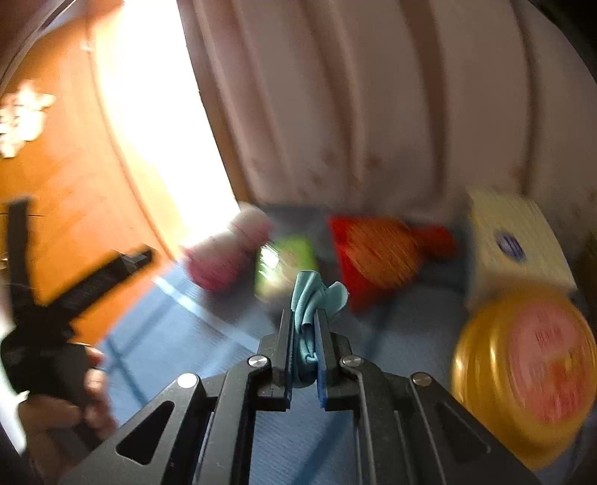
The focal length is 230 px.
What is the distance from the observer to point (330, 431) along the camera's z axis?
0.107 m

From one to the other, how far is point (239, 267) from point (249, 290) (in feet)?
0.106

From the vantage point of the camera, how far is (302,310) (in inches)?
4.73

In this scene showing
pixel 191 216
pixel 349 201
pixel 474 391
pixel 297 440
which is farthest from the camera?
pixel 191 216

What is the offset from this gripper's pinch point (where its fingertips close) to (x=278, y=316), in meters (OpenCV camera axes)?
(-0.020, 0.012, 0.057)

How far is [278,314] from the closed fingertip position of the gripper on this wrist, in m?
0.062

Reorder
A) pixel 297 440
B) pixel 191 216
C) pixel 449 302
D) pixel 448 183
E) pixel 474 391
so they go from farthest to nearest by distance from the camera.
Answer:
pixel 191 216
pixel 448 183
pixel 449 302
pixel 297 440
pixel 474 391

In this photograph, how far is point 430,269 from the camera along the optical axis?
18.2cm

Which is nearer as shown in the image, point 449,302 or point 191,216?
point 449,302

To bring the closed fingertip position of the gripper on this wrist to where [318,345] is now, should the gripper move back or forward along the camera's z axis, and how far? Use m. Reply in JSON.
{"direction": "back", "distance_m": 0.037}

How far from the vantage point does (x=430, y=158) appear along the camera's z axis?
0.195 meters

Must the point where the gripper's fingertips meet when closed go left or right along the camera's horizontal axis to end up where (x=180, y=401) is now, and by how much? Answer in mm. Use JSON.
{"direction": "left", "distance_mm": 38}

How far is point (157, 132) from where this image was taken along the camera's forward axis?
0.828 meters

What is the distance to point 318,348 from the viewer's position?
9.1 cm

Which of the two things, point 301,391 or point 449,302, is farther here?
point 449,302

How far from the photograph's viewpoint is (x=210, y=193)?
0.962 m

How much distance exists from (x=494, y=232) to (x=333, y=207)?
205mm

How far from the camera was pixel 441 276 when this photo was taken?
0.175 m

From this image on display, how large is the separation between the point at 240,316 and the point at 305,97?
0.228 m

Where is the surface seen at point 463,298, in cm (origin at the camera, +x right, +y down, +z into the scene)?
(13.2, 3.4, 15.1)

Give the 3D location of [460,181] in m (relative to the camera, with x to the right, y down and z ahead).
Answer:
(0.169, -0.080, 0.191)

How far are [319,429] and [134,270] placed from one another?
0.490ft

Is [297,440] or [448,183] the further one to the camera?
[448,183]

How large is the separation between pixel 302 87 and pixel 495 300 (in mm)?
251

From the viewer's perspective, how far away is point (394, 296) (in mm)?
174

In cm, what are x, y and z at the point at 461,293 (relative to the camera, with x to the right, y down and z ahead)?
(13.3, 3.0, 15.5)

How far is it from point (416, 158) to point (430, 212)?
7.2 centimetres
